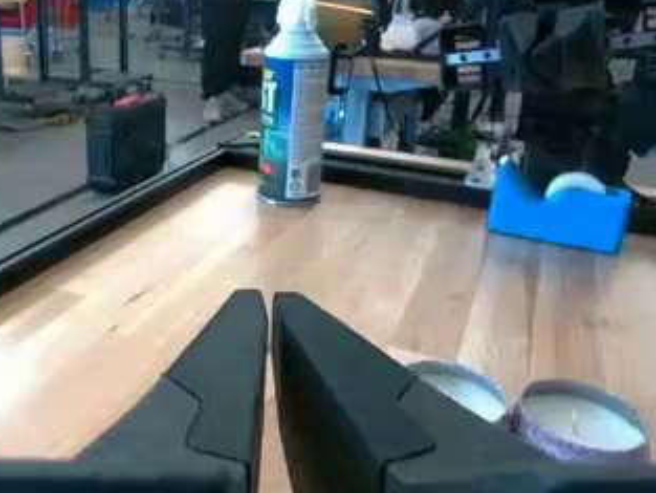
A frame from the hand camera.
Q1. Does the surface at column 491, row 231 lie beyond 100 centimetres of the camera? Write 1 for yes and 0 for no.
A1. 0

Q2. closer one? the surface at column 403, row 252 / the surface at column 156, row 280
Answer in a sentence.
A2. Looking at the surface at column 403, row 252 and the surface at column 156, row 280, what sits nearer the lens is the surface at column 156, row 280.

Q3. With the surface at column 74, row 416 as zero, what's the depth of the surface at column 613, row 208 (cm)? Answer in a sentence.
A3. The distance from the camera to the surface at column 613, row 208 exceeds that to the surface at column 74, row 416 by 29.7 centimetres.

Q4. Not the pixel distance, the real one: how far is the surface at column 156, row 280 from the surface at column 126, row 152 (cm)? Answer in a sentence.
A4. The surface at column 156, row 280 and the surface at column 126, row 152 sit about 303.6 centimetres from each other.

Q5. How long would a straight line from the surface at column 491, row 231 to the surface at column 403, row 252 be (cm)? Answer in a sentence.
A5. The distance from the surface at column 491, row 231 to the surface at column 403, row 252 is 12.2 centimetres.

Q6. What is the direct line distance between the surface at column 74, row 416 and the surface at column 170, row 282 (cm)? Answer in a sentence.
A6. The estimated distance from the surface at column 170, row 282 to the surface at column 74, row 416 is 18.4 centimetres.

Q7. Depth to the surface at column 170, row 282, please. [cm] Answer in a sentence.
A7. The photo places the surface at column 170, row 282 at a depth of 55.2 centimetres.

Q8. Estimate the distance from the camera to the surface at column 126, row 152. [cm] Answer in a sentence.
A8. Looking through the camera, the surface at column 126, row 152 is about 340.5 centimetres away.

